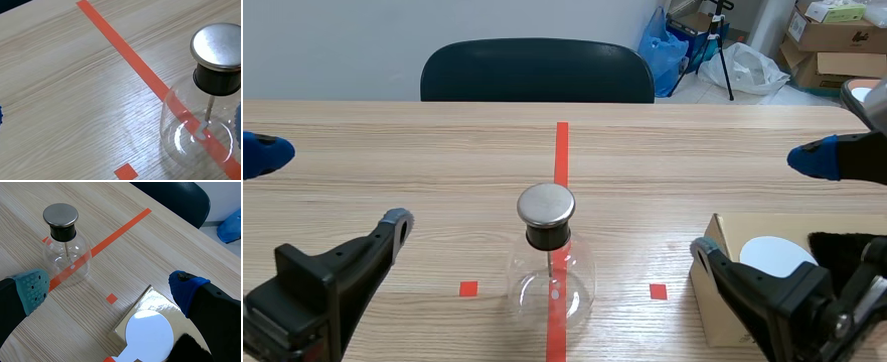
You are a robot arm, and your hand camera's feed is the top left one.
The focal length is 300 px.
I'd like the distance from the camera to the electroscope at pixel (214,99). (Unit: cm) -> 25.8cm
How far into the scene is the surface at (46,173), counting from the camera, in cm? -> 33.7cm
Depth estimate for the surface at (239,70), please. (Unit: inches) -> 8.9in
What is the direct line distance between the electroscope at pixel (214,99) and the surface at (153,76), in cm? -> 16.2cm
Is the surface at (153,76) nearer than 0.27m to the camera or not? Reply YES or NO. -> NO
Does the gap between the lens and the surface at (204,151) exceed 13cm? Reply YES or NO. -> YES
